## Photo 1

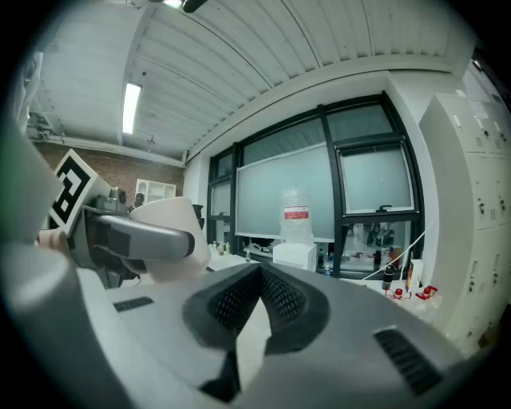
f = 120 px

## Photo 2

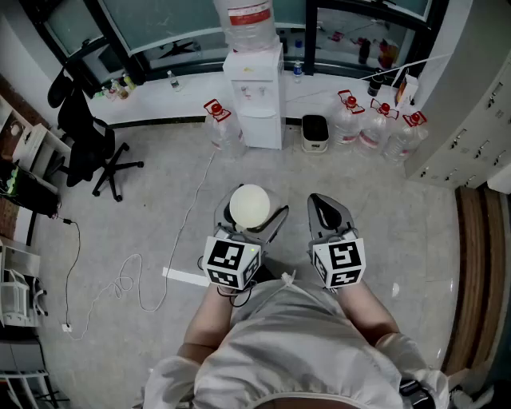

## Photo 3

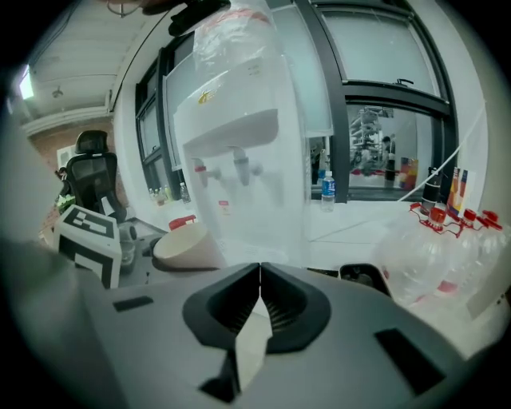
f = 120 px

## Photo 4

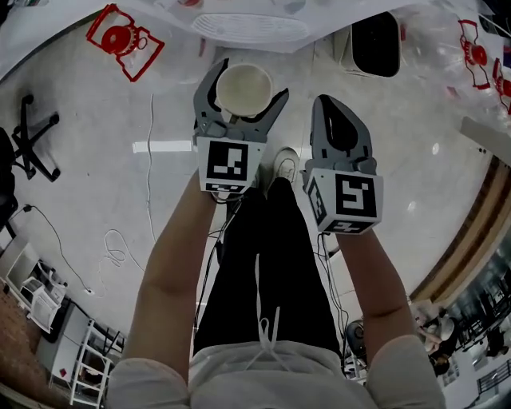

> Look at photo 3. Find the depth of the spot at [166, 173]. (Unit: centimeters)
approximately 117.6 centimeters
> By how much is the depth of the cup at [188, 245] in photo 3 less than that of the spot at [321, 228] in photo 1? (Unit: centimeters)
117.6 centimeters
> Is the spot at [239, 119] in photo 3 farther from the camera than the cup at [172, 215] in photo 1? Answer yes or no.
yes
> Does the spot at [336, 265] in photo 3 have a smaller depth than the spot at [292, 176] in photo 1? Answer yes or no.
yes
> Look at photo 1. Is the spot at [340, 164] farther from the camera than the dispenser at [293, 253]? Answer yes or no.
yes
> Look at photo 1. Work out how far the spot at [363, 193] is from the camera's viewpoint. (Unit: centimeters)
approximately 103.4 centimeters
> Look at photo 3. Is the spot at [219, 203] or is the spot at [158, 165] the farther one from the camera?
the spot at [158, 165]
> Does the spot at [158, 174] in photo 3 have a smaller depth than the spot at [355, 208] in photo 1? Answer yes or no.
no
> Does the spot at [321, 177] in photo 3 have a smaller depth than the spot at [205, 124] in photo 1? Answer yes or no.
yes
